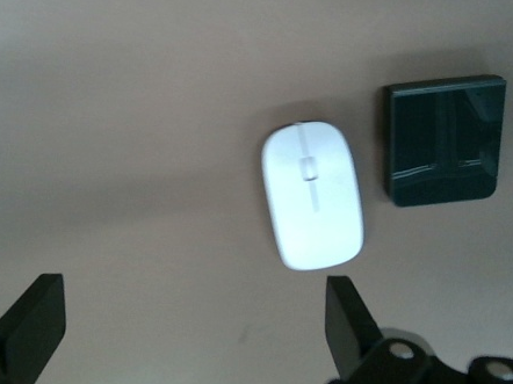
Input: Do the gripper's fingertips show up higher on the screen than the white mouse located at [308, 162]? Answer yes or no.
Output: no
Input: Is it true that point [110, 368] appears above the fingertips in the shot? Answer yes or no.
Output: no
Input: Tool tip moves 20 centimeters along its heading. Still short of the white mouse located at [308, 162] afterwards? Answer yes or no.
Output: no
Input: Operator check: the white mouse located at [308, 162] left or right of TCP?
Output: right
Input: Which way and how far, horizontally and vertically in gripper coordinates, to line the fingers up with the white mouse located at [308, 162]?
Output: right 6.5 centimeters; up 3.0 centimeters
